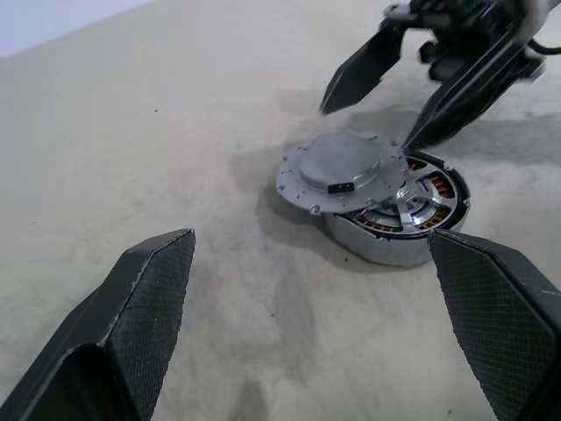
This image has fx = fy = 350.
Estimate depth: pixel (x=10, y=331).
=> 204 mm
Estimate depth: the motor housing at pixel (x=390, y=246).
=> 194 mm
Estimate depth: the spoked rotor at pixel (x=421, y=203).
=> 204 mm
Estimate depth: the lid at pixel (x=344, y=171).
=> 211 mm
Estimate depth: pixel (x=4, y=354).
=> 194 mm
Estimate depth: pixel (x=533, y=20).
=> 177 mm
